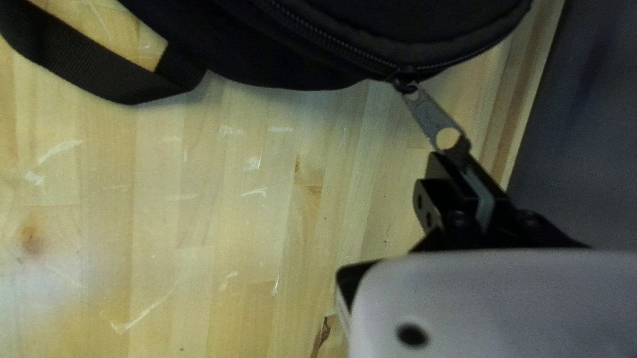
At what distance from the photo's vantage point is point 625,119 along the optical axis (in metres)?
0.467

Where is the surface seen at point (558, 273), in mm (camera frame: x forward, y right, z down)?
(75, 53, 21)

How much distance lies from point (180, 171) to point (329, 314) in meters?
0.206

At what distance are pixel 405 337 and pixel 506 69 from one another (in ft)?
1.235

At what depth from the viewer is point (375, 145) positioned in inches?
12.05

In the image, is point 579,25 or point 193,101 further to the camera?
point 579,25

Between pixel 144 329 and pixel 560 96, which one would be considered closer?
pixel 144 329

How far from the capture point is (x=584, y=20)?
50.0cm

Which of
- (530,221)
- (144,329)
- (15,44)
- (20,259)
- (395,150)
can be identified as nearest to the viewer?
(530,221)

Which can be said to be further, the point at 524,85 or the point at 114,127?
the point at 524,85

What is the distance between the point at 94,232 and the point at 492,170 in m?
0.393

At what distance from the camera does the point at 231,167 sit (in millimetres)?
247

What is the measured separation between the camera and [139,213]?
22.6cm

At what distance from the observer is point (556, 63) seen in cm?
53.6

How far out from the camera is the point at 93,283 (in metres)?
0.225

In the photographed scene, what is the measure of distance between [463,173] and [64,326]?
25.5 centimetres

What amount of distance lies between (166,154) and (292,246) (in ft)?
0.418

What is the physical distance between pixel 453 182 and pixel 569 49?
1.799 ft

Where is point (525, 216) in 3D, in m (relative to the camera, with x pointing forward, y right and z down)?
(0.115, 0.070, 0.014)

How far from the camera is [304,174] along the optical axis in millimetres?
279

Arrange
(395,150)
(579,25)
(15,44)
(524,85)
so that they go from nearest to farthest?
(15,44) < (395,150) < (524,85) < (579,25)

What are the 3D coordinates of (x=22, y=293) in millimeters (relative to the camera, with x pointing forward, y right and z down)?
(207, -172, 71)

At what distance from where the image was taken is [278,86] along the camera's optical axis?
23.6 cm
